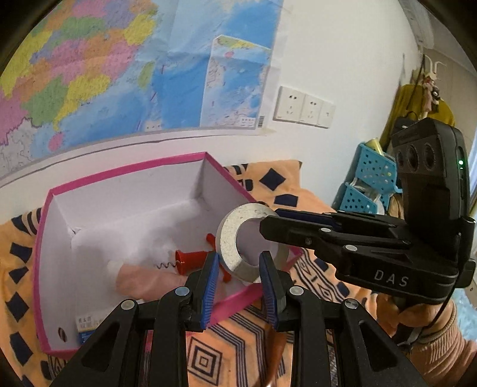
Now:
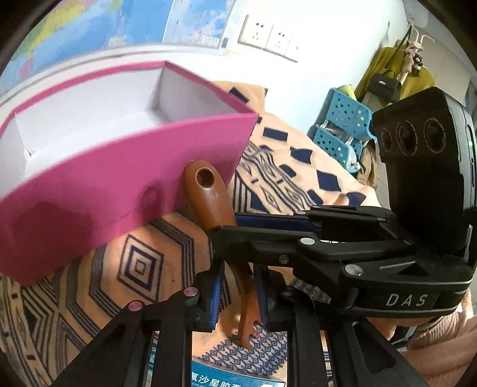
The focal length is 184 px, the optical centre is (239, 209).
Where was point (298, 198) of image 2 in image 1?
[329, 294]
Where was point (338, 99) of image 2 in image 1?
[366, 156]
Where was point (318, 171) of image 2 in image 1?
hidden
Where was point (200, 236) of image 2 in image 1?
[249, 337]
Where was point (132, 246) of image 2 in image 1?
[196, 346]
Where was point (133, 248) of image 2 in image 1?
[197, 348]
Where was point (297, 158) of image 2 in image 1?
hidden
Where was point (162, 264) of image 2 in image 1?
[221, 359]
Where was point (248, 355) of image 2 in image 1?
out of view
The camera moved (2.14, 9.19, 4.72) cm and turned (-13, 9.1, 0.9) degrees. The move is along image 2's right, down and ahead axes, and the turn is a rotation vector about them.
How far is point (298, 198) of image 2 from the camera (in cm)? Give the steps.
In image 1: (329, 294)
Lens distortion: too large to triangulate
Depth by eye ≈ 25.7 cm
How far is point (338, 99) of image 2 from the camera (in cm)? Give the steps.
In image 1: (366, 156)
Lens distortion: too large to triangulate
Depth by eye ≈ 64.3 cm
